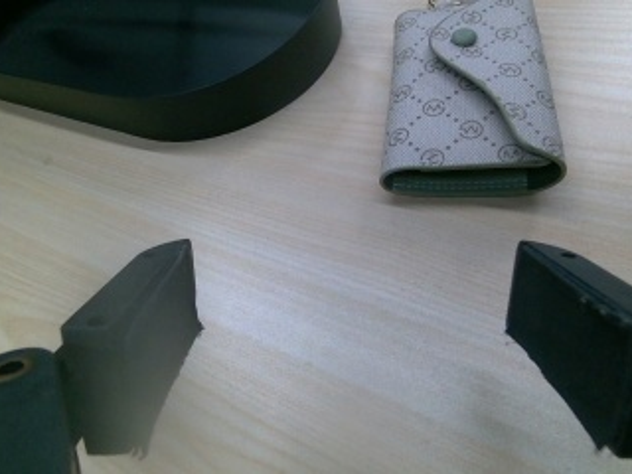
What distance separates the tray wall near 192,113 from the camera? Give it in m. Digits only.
0.204
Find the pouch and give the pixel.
473,93
